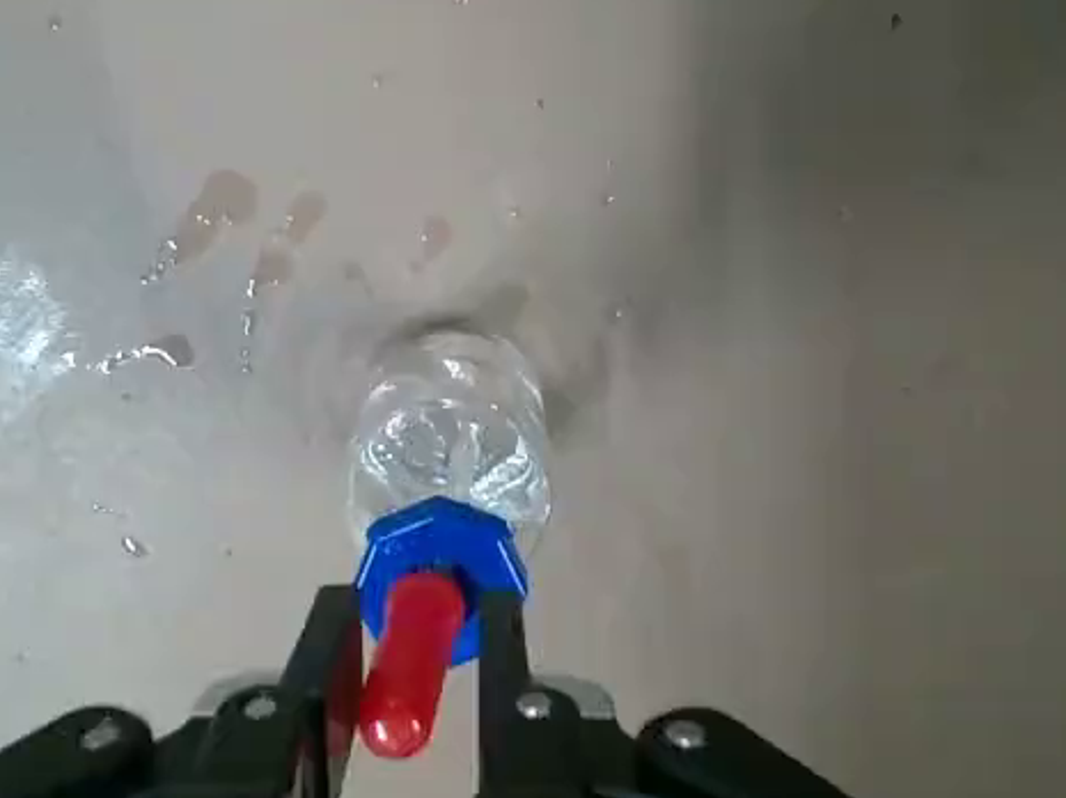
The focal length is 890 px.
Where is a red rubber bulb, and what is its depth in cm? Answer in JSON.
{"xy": [395, 707], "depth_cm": 14.3}
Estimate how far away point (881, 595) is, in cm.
29.8
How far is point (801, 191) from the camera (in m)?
0.26
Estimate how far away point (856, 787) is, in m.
0.32
